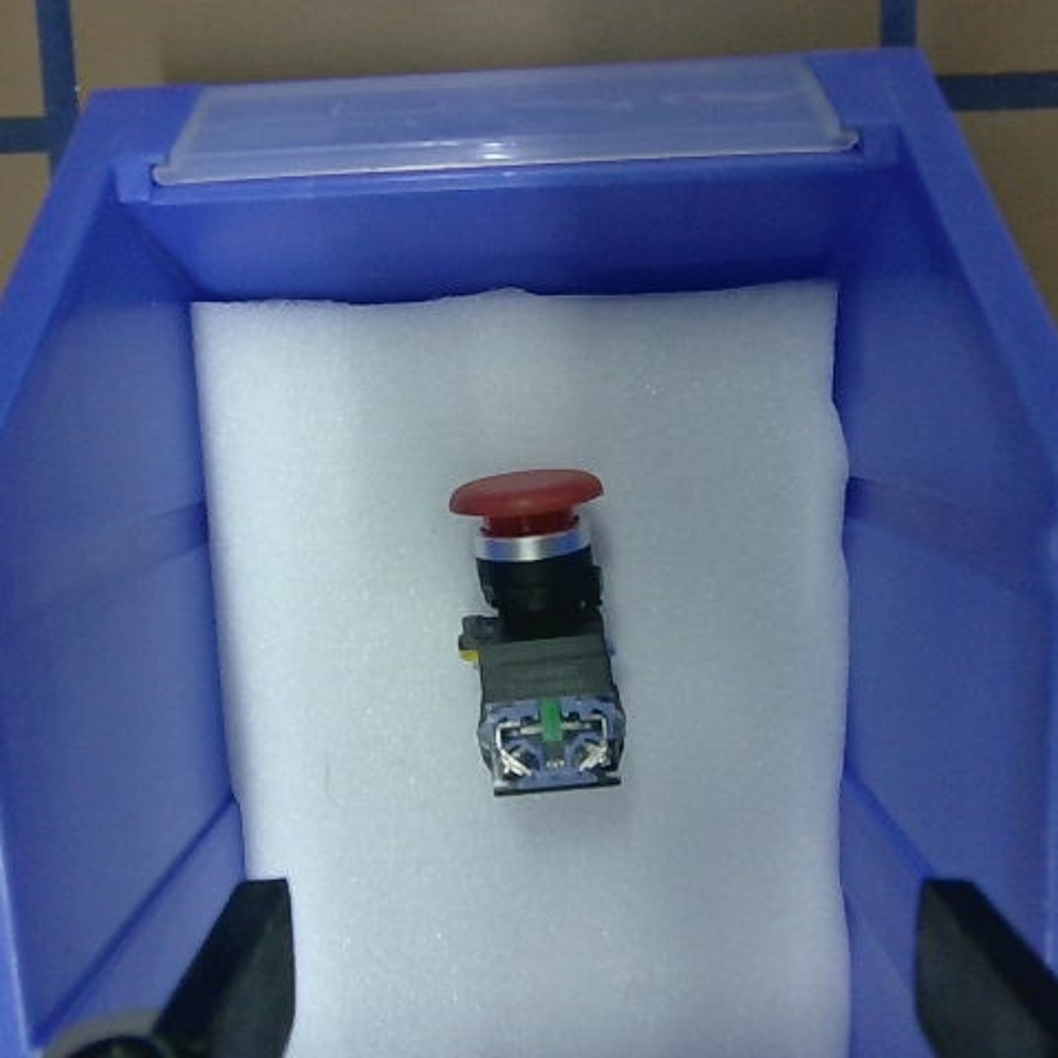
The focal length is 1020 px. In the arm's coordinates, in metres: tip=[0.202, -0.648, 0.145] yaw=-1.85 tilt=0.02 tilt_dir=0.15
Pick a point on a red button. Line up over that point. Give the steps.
Red button: pixel (536, 640)
Where the gripper would land: (591, 730)
Offset right in the picture ~ -0.014 m
Offset up in the picture ~ 0.023 m
Picture right, in the arm's axes = (cos(yaw), sin(yaw)) = (cos(-1.85), sin(-1.85)) = (-0.276, -0.961)
Picture up, in the arm's axes = (-sin(yaw), cos(yaw)) = (0.961, -0.276)
Move = offset right * picture right + offset up * picture up = -0.014 * (-0.276, -0.961) + 0.023 * (0.961, -0.276) = (0.026, 0.007) m
New position = tip + move = (0.202, -0.648) + (0.026, 0.007) = (0.228, -0.641) m
Length of the move = sqrt(0.026**2 + 0.007**2) = 0.027 m
Lined up already (within 0.02 m)? 0.027 >= 0.02, so no
